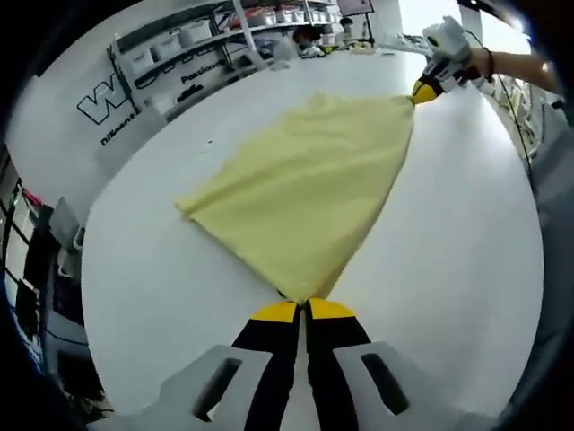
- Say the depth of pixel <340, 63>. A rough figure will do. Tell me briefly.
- About 64 cm.
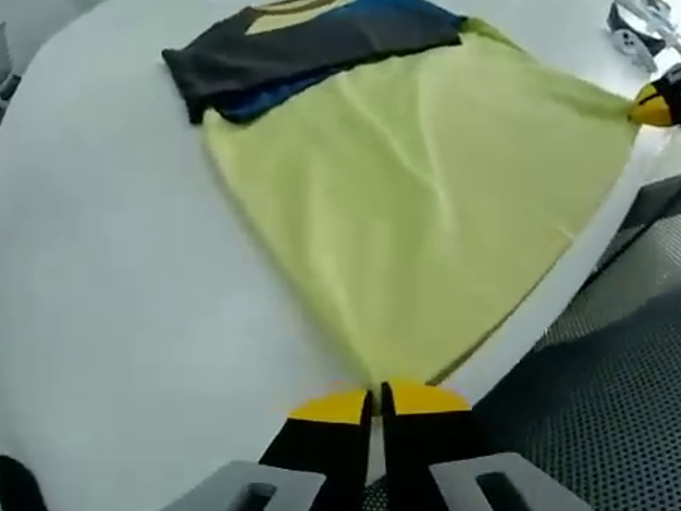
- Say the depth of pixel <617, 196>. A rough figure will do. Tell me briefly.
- About 20 cm.
